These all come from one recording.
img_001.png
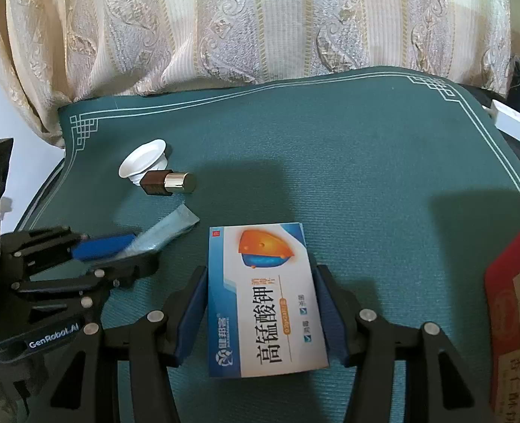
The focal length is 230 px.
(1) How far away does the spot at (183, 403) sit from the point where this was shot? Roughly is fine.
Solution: 4 inches
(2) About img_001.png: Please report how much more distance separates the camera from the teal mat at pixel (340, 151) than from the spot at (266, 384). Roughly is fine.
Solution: 4 inches
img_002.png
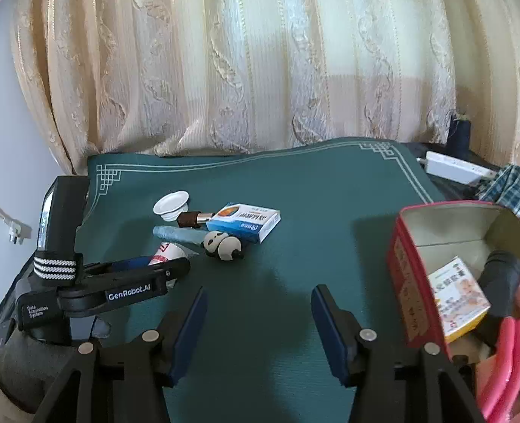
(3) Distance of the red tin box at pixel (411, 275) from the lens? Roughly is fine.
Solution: 6 inches
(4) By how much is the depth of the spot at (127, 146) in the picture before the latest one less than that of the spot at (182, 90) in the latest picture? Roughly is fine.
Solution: 4 inches
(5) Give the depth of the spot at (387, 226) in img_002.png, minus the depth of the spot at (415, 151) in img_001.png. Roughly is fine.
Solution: 4 inches
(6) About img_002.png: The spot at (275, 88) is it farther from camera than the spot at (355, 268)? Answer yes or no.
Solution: Yes
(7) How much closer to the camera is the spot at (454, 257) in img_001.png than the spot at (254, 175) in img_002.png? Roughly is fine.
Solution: 13 inches
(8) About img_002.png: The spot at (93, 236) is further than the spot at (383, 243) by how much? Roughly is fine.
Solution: 6 inches
